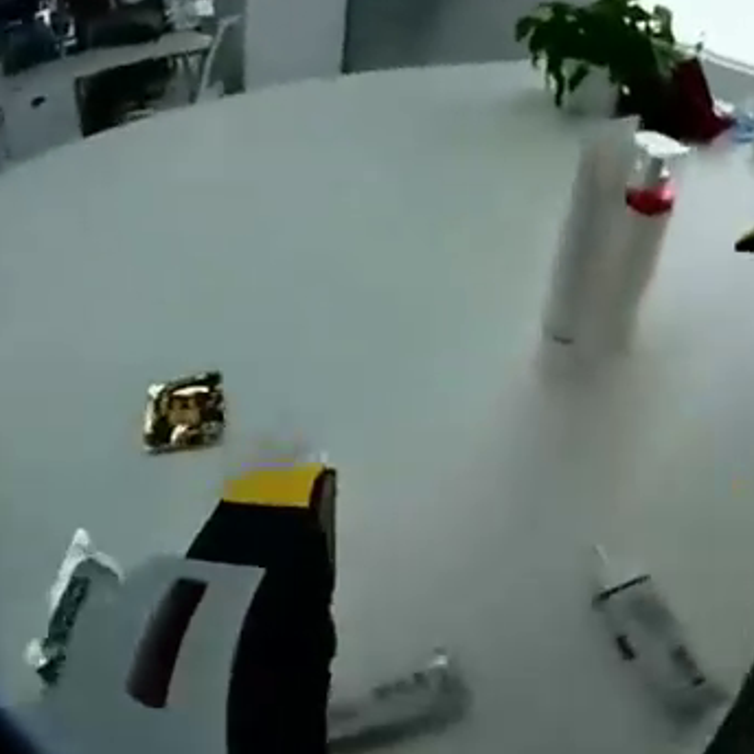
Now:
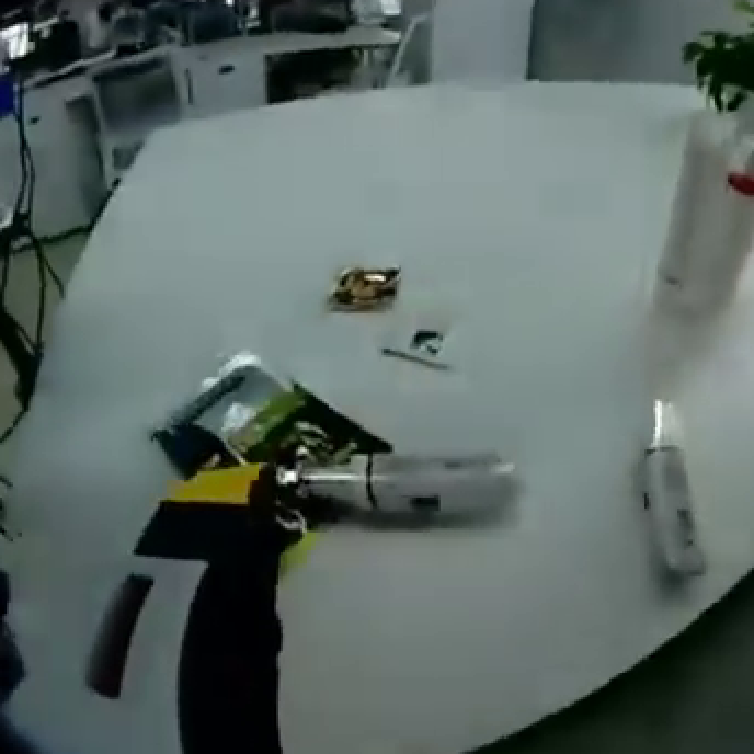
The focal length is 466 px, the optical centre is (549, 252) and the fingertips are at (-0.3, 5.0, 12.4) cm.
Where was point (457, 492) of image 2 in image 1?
[393, 710]
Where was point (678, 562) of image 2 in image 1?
[688, 701]
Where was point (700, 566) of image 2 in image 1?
[712, 702]
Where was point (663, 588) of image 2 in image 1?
[672, 723]
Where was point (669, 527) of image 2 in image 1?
[669, 673]
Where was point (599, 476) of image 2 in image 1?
[551, 624]
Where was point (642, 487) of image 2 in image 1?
[613, 630]
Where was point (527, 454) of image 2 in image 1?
[458, 630]
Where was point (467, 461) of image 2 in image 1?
[398, 683]
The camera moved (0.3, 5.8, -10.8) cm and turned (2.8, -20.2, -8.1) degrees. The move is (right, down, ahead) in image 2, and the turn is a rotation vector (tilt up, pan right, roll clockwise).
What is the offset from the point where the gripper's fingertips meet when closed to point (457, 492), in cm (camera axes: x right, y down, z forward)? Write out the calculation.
In image 1: (393, 710)
Lens distortion: too large to triangulate
Depth ~ 23.5 cm
Right of the camera ~ -5.2 cm
Down from the camera ~ 13.5 cm
Offset = (right, down, depth) - fingertips = (-5.2, 13.5, 23.5) - (-0.3, 5.0, 12.4) = (-4.9, 8.5, 11.1) cm
If I closed now, would that point be between the fingertips? no
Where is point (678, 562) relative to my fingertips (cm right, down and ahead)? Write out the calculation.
In image 1: (688, 701)
Lens distortion: too large to triangulate
Depth ~ 20.1 cm
Right of the camera ~ 6.9 cm
Down from the camera ~ 16.5 cm
Offset = (right, down, depth) - fingertips = (6.9, 16.5, 20.1) - (-0.3, 5.0, 12.4) = (7.2, 11.5, 7.7) cm
If I closed now, would that point be between the fingertips? no
